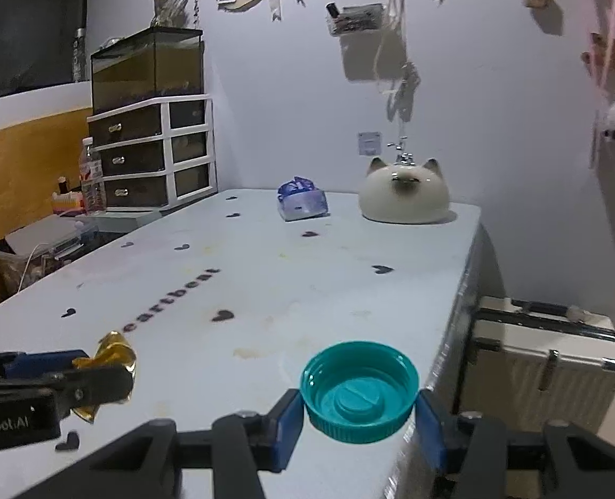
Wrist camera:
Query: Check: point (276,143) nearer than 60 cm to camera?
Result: no
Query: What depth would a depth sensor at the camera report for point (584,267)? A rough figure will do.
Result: 75 cm
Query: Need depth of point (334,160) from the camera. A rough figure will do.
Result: 98 cm
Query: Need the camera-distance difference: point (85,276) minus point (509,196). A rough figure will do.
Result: -17 cm
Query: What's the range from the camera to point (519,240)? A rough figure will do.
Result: 82 cm
